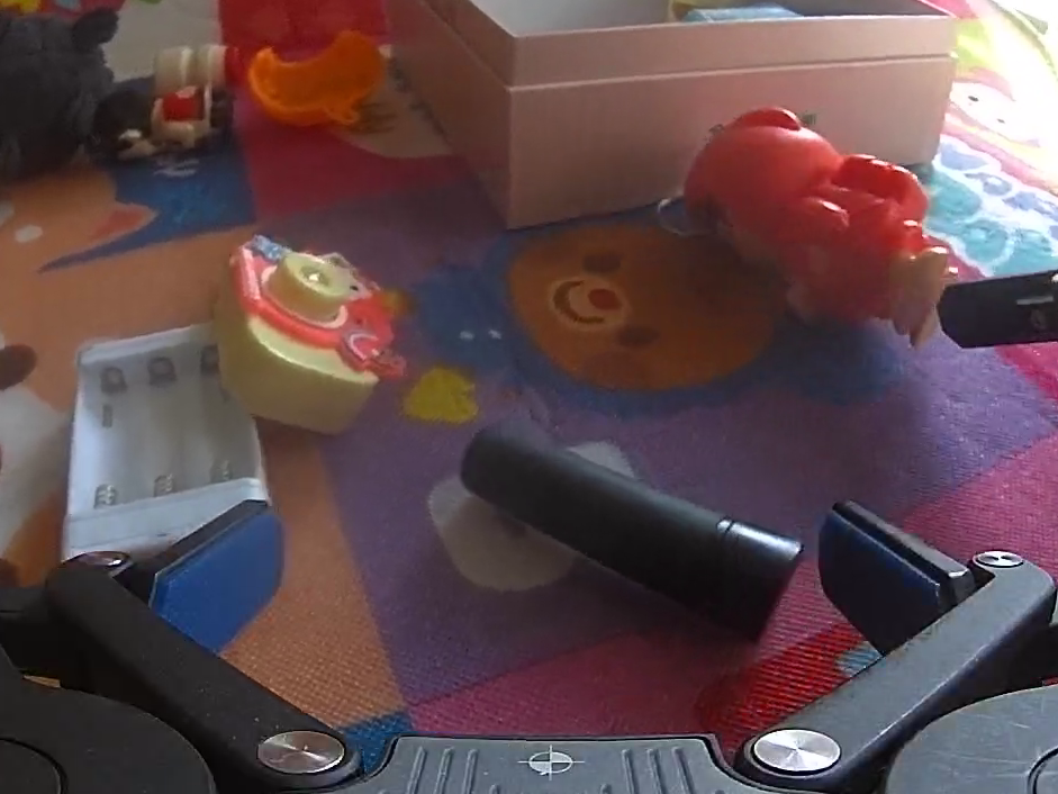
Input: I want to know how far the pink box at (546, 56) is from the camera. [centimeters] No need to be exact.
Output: Around 25 centimeters
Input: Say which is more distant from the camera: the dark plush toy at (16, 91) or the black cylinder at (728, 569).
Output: The dark plush toy
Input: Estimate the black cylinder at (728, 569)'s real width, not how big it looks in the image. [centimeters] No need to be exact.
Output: Around 2 centimeters
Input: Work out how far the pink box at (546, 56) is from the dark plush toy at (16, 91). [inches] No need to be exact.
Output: Around 9 inches
